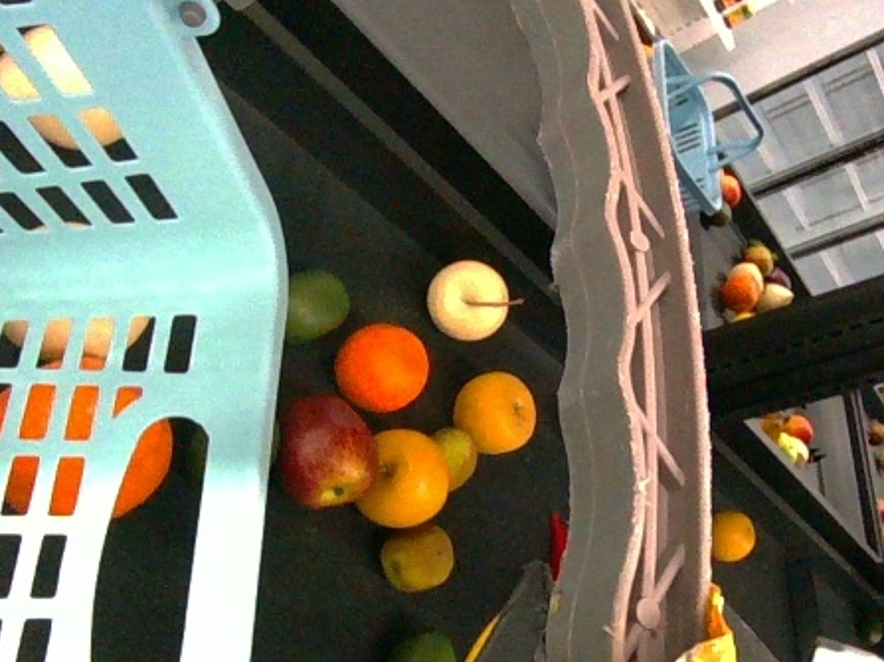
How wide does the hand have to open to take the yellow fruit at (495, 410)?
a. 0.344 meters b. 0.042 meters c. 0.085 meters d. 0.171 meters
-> c. 0.085 meters
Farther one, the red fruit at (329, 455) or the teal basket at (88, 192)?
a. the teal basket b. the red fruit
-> b. the red fruit
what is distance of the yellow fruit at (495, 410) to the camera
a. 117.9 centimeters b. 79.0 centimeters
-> b. 79.0 centimeters
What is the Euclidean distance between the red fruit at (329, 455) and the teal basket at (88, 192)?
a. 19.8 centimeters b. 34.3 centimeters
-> b. 34.3 centimeters
